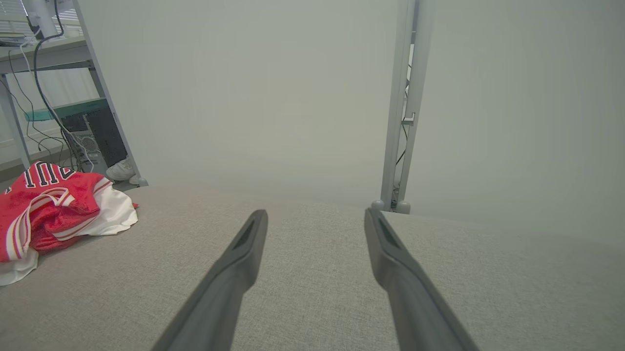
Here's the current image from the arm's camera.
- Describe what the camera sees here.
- Two dark gripper fingers reach over a plain, greyish-beige surface with pale panels standing behind it. Some crumpled red and white fabric lies at the left. Behind the fabric, part of a desk or workbench with dangling cables is visible.
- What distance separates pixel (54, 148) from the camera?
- Around 195.6 cm
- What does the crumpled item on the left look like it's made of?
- It looks like soft fabric.
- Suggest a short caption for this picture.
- Open gripper over a mostly bare surface
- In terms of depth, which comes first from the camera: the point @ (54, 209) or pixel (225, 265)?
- Pixel (225, 265)
